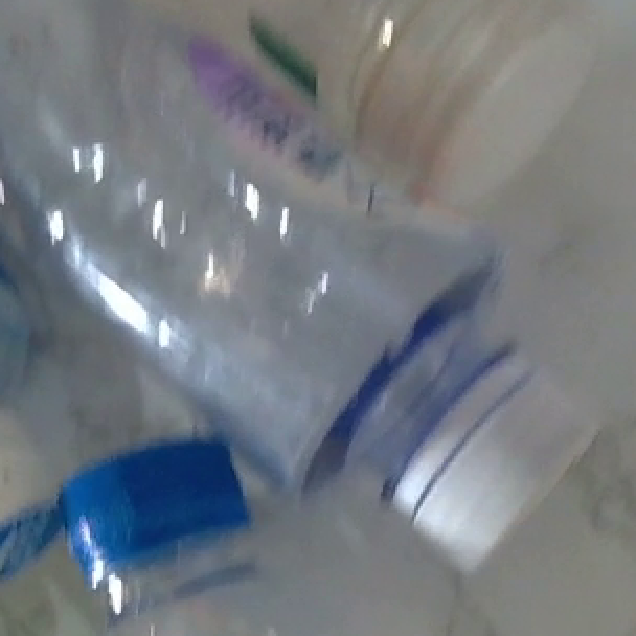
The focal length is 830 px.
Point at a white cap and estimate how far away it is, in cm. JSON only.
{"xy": [513, 434], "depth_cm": 12.1}
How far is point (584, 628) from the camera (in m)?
0.153
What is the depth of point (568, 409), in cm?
12.6
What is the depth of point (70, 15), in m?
0.144
